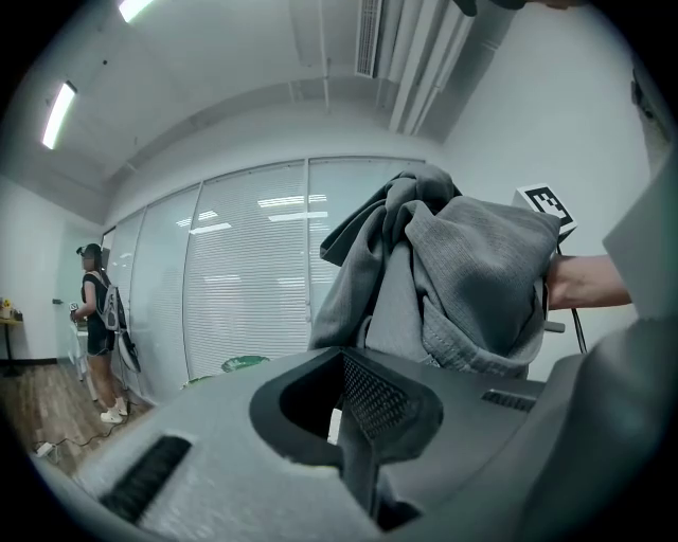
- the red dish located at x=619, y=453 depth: red dish not visible
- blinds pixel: x=249, y=285
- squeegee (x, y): not in the image
